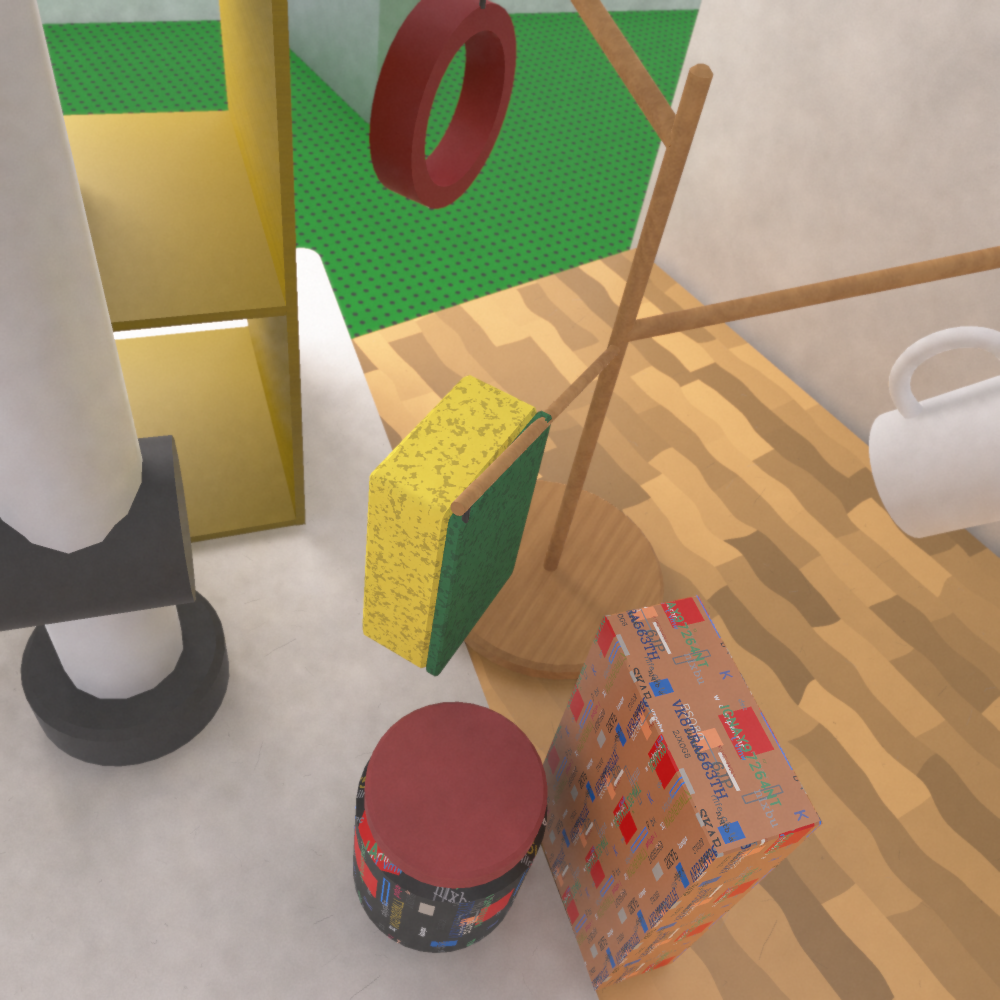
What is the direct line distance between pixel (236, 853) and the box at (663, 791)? 226 millimetres
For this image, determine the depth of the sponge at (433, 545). 326 millimetres
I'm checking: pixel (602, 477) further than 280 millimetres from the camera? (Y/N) Y
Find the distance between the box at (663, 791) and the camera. 311 millimetres
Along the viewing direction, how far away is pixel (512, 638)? 511 millimetres
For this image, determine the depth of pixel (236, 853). 431 millimetres
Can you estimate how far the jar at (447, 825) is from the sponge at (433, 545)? 113 millimetres
